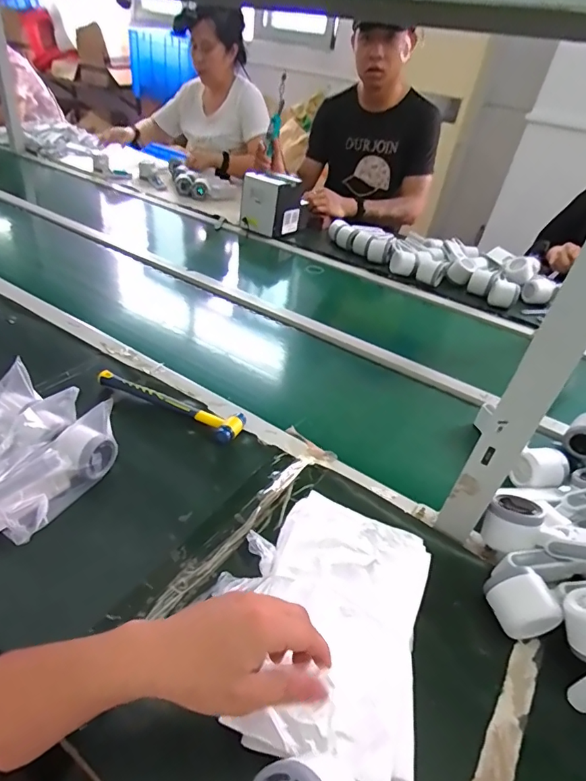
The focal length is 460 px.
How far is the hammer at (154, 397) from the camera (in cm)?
70.3
